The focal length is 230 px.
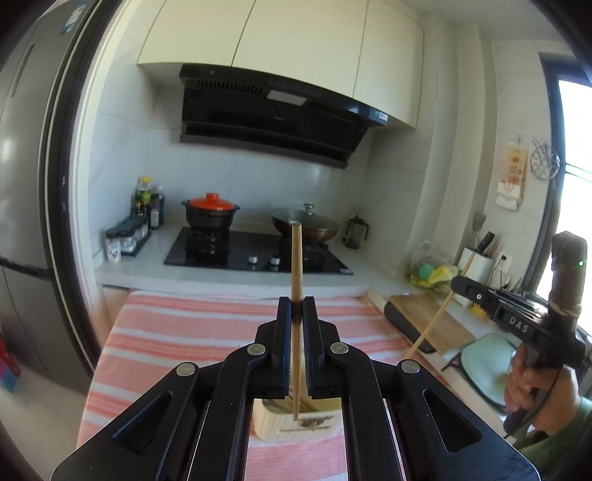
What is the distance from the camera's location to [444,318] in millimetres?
672

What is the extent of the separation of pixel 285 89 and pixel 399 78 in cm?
57.6

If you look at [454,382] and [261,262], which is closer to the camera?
[454,382]

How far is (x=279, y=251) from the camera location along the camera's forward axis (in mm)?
1026

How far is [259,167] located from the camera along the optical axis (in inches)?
45.92

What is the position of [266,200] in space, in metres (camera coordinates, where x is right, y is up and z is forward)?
(-0.162, 0.222, 1.237)

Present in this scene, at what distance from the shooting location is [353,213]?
1410 mm

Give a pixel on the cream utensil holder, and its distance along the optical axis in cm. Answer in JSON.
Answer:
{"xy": [296, 424], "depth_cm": 27.1}

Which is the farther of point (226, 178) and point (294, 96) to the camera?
point (226, 178)

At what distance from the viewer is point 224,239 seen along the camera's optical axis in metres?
0.938

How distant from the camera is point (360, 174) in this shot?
134.5 centimetres

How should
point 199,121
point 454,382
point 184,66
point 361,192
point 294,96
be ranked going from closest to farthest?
point 454,382, point 184,66, point 294,96, point 199,121, point 361,192

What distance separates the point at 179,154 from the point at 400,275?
1274mm

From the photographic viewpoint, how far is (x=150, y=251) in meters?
0.761

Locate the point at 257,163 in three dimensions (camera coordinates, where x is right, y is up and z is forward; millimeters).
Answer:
(-201, 409, 1156)

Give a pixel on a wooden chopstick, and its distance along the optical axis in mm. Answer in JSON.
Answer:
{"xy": [296, 259], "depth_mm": 145}

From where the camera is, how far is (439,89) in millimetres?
765

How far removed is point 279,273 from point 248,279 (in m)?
0.134

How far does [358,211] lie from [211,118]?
3.263ft
